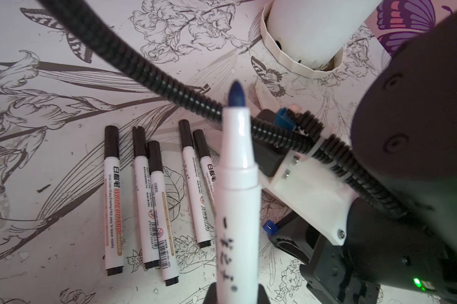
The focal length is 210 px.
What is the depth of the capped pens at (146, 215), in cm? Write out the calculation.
True size ≈ 13.6 cm
Edge pixels: (137, 127), (152, 267)
Size in the image = √((152 − 137)² + (267 − 127)²) = 141 px
Depth = focal length × true size ÷ size in the image = 210 × 13.6 ÷ 141 = 20.3 cm
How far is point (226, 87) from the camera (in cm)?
29.4
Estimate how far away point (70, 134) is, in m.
0.212
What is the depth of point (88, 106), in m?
0.227
